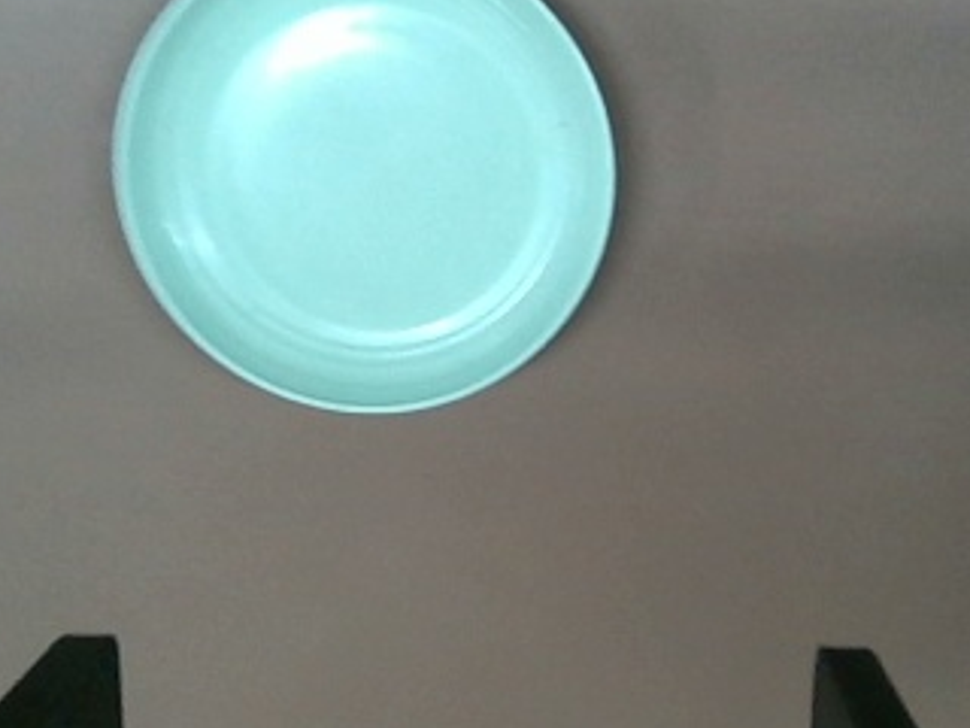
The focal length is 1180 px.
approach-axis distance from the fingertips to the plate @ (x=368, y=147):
333 millimeters.
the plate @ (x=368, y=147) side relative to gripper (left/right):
Left.
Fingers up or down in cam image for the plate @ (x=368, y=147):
Up.
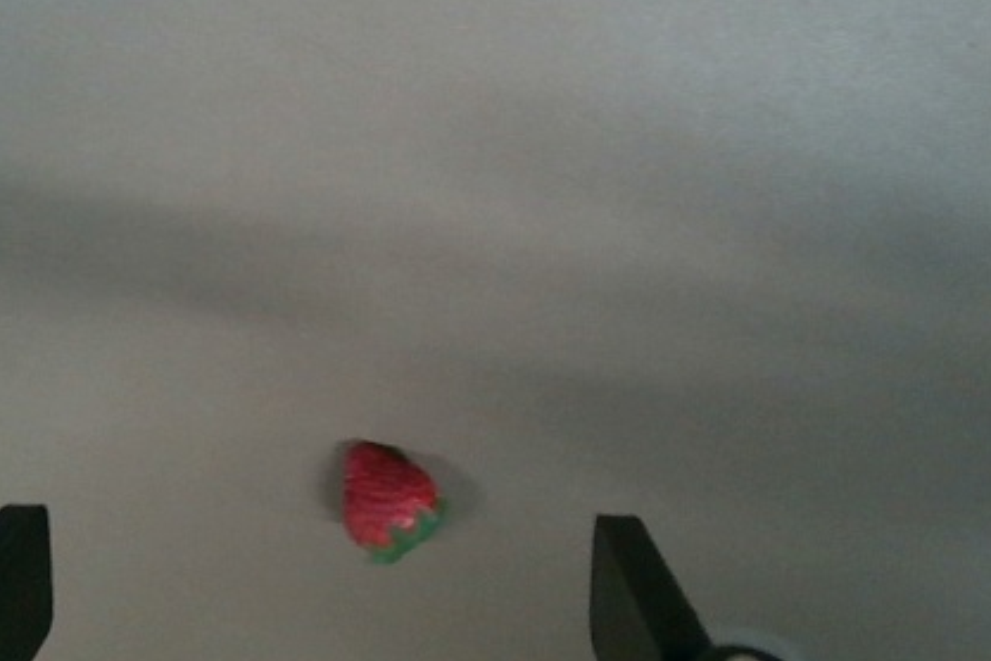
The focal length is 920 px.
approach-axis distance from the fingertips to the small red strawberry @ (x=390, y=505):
123 millimeters.
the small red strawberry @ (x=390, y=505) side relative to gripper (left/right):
Right.
